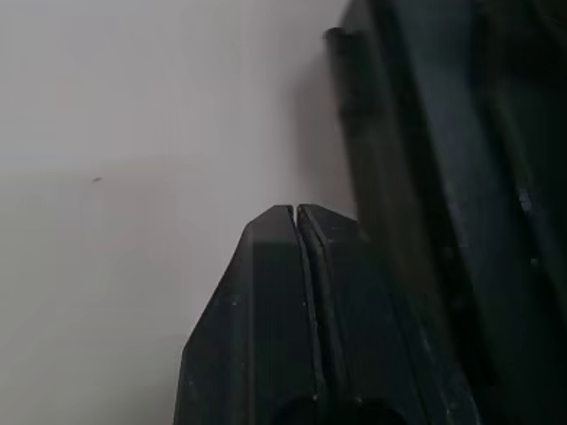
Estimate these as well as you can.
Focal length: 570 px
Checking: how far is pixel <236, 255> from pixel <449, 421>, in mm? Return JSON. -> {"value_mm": 34}
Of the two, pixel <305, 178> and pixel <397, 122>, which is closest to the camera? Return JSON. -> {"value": "pixel <397, 122>"}
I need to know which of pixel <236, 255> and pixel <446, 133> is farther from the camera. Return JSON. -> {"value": "pixel <446, 133>"}
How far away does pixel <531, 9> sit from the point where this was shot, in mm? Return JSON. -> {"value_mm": 151}
